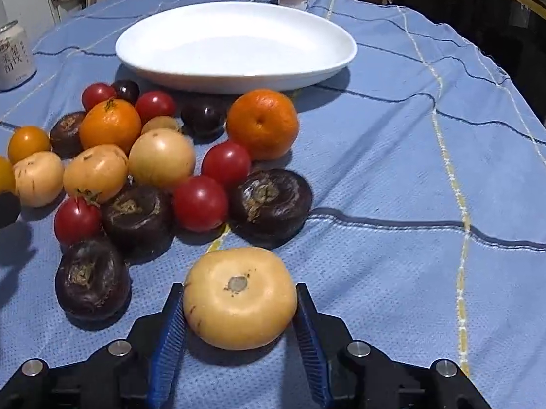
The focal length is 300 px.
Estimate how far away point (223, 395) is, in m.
0.113
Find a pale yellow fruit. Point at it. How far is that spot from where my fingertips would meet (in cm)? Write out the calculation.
Where the fingertips would meet: pixel (243, 298), depth ~ 12.9 cm
Pale yellow fruit: pixel (240, 298), depth ~ 10.2 cm
Ahead = object depth - fingertip depth = 10.2 - 12.9 = -2.7 cm
Right of the fingertips ~ -0.1 cm
Down from the fingertips ~ -0.8 cm
Distance = sqrt(ahead**2 + right**2 + down**2) = sqrt((-2.7)**2 + (-0.1)**2 + (-0.8)**2) = 2.8 cm
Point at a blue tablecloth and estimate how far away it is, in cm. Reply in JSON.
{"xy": [411, 174], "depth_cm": 20.0}
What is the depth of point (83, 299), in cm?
12.4
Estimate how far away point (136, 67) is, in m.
0.223
